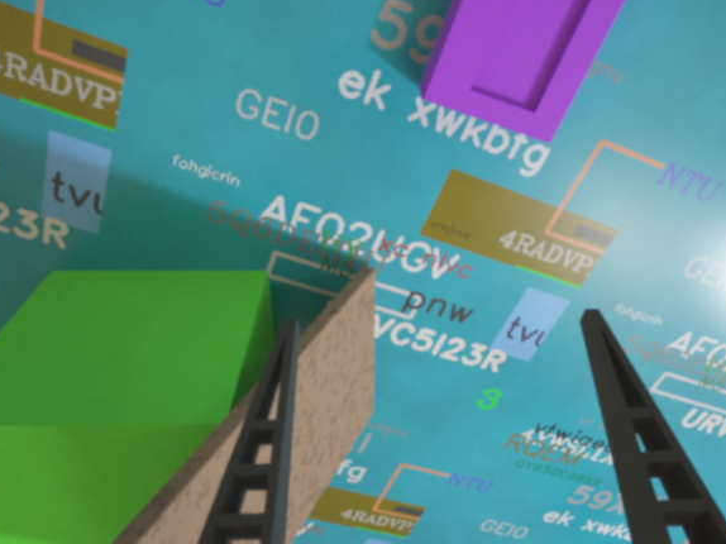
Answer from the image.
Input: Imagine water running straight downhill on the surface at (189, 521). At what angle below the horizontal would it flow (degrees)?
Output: 64
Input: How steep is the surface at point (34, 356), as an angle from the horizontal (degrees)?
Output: 90
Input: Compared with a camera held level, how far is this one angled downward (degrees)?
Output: 56
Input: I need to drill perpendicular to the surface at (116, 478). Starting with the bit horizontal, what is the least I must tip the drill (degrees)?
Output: 90
